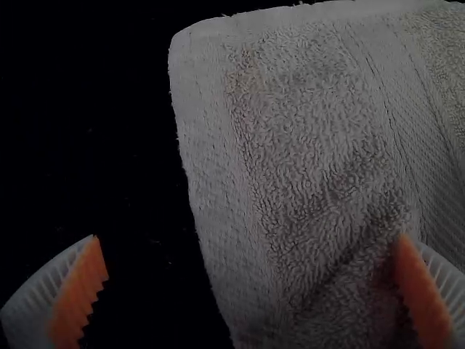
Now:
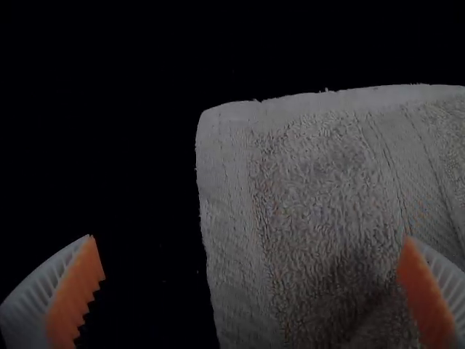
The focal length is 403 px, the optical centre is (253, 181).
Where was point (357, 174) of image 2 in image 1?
[340, 81]
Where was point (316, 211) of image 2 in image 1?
[298, 121]
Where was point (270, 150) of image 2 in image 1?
[246, 64]
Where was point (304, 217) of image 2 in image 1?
[286, 128]
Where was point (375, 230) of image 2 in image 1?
[363, 142]
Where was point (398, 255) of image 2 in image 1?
[391, 166]
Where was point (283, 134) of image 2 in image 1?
[258, 48]
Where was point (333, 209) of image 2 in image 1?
[316, 118]
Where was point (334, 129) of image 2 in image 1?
[312, 40]
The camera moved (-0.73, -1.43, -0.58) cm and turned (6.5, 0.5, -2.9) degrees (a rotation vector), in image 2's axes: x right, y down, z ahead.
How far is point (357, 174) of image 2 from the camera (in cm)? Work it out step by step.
In image 1: (340, 81)
Lens distortion: too large to triangulate
Depth by eye: about 13.9 cm
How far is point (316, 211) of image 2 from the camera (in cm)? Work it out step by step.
In image 1: (298, 121)
Lens distortion: small
Without the rotation = (298, 121) rotated by (-6.5, -0.5, 2.9) degrees = (296, 169)
Disparity in y = 169 - 211 = -42 px
Pixels from centre = 169 - 181 = -12 px
Depth = (focal length * move down - pixels from centre * move ahead) / disparity = (403 * (-1.43) - (-12) * (-0.58)) / (-42) = (-576.29 - 6.96) / (-42) = -583.25 / (-42) = 13.9 cm
